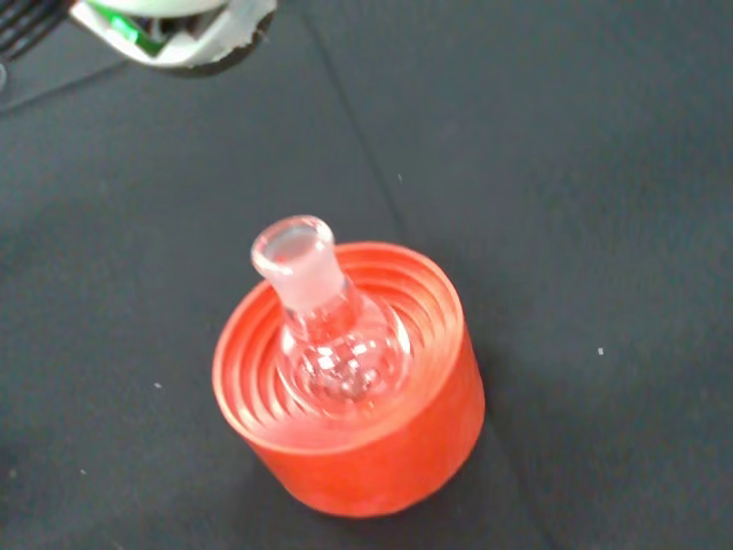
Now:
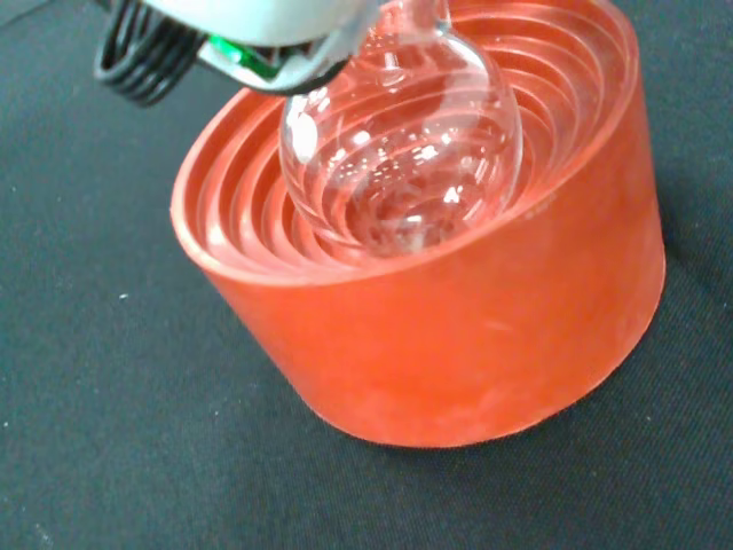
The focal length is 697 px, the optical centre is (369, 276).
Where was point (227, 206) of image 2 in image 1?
[243, 376]
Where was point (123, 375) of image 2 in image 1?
[163, 446]
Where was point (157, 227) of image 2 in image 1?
[179, 332]
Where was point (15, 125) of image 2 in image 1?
[56, 213]
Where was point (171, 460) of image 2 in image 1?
[198, 507]
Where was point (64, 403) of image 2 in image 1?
[125, 462]
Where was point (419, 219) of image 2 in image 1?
[350, 395]
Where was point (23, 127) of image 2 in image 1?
[63, 217]
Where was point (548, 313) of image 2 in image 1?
[408, 463]
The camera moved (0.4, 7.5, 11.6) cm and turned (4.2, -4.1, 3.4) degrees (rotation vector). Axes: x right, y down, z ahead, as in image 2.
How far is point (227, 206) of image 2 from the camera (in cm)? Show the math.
Same point in image 1: (243, 376)
Lens distortion: small
Corrected for the turn = (243, 376) rotated by (-4.2, 4.1, -3.4) degrees = (300, 433)
Disparity in y = 433 - 206 = 227 px
Pixels from centre = 433 - 276 = 157 px
Depth = (focal length * move down - pixels from centre * move ahead) / disparity = (697 * 7.5 - 157 * 11.6) / 227 = (5227.5 - 1821.2) / 227 = 3406.3 / 227 = 15.0 cm
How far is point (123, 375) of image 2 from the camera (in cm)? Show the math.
Same point in image 1: (163, 446)
Lens distortion: small
Corrected for the turn = (163, 446) rotated by (-4.2, 4.1, -3.4) degrees = (224, 508)
Disparity in y = 508 - 375 = 133 px
Pixels from centre = 508 - 276 = 232 px
Depth = (focal length * move down - pixels from centre * move ahead) / disparity = (697 * 7.5 - 232 * 11.6) / 133 = (5227.5 - 2691.2) / 133 = 2536.3 / 133 = 19.1 cm
